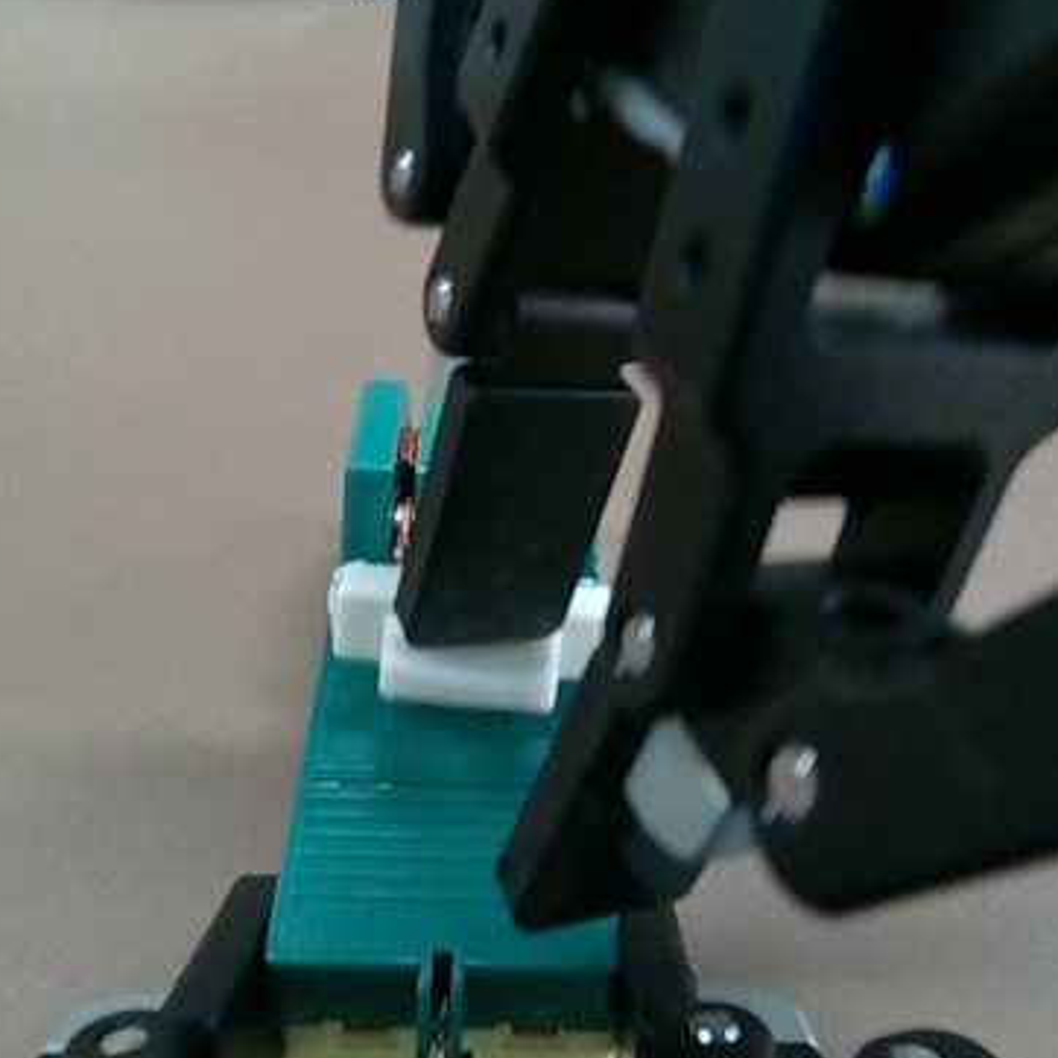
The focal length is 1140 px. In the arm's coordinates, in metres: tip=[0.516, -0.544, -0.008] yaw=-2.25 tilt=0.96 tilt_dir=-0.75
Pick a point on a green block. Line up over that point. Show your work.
Green block: at (410, 816)
Going straight down, the gripper lands at: (452, 937)
Gap right in the picture ~ -0.006 m
Gap up in the picture ~ 0.000 m
Picture right, in the arm's axes = (cos(yaw), sin(yaw)) = (cos(-2.25), sin(-2.25)) = (-0.628, -0.778)
Picture up, in the arm's axes = (-sin(yaw), cos(yaw)) = (0.778, -0.628)
Move = gap right * picture right + gap up * picture up = -0.006 * (-0.628, -0.778) + 0.000 * (0.778, -0.628) = (0.004, 0.005) m
Target = tip + move = (0.516, -0.544) + (0.004, 0.005) = (0.520, -0.539) m
Distance to move = sqrt(0.004**2 + 0.005**2) = 0.006 m
Lined up already (within 0.02 m)? 0.006 < 0.02, so yes
